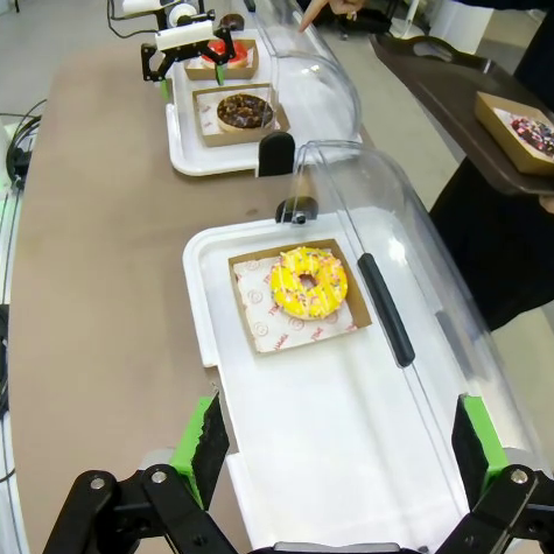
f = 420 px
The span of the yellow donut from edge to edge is 9 cm.
